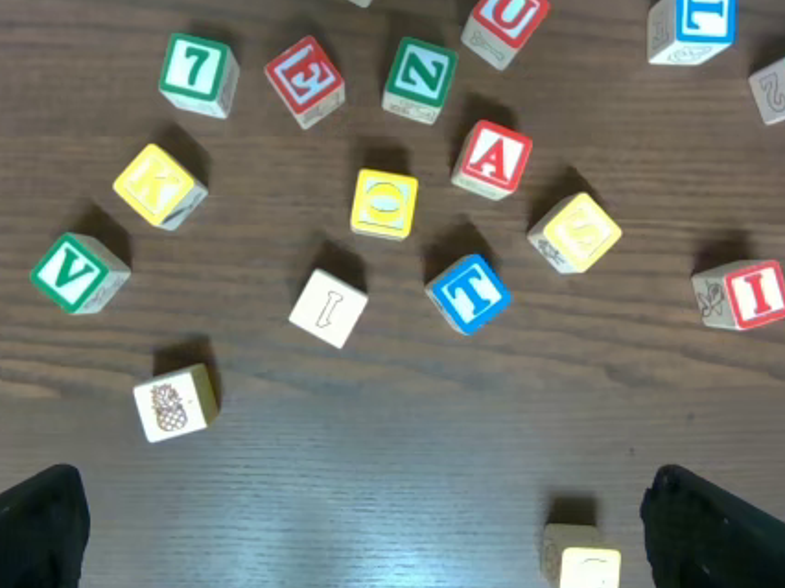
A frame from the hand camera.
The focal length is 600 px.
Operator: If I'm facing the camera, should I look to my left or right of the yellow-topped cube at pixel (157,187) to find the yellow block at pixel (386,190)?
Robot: Left
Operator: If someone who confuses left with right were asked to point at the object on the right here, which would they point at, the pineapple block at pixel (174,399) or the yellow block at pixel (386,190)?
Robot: The pineapple block
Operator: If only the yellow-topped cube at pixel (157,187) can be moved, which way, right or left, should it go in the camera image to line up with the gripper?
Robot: Right
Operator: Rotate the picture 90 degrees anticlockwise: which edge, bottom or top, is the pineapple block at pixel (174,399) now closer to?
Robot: Bottom
